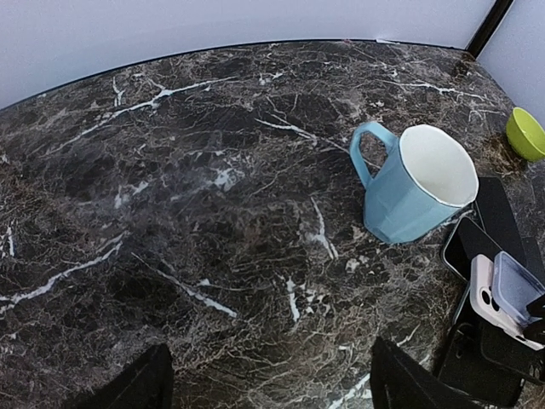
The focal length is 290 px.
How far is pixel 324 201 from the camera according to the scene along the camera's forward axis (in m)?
0.31

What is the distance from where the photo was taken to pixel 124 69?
1.257 ft

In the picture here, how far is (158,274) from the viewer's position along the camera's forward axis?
0.841 ft

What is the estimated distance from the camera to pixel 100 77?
0.37m

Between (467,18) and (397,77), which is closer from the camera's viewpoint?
(397,77)

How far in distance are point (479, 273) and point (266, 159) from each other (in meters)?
0.27

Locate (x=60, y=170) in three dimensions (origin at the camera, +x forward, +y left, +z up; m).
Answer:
(0.294, 0.250, 0.042)

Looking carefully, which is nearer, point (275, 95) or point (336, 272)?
point (336, 272)

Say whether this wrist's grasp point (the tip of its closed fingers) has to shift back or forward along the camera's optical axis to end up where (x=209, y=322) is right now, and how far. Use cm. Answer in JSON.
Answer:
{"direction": "forward", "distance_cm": 15.0}

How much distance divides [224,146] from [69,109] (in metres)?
0.24

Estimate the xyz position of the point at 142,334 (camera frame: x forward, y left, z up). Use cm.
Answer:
(22.9, 11.0, -11.5)

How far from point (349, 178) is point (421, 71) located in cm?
33.7

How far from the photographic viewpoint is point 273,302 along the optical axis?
25.7 centimetres

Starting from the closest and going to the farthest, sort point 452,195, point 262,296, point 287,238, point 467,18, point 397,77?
point 452,195, point 262,296, point 287,238, point 397,77, point 467,18

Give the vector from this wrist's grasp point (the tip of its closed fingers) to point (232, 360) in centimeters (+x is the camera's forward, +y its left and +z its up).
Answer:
(13.6, 3.1, -8.0)

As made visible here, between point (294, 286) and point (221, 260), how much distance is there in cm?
7.2

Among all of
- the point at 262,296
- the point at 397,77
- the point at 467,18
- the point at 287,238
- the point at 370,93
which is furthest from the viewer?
the point at 467,18

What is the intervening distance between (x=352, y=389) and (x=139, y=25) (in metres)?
0.54

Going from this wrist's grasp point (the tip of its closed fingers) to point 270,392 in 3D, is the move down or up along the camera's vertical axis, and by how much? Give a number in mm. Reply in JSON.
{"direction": "down", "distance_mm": 108}

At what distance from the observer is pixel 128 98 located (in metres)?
0.35

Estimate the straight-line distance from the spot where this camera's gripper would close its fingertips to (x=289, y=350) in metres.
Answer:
0.16

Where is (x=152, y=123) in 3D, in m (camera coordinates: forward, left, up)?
(0.337, 0.140, 0.101)

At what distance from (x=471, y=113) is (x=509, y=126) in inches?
3.21

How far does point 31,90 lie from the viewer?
0.36m

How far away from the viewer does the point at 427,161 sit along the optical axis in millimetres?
237

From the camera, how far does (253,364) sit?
0.23 meters

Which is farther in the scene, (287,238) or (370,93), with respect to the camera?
(370,93)
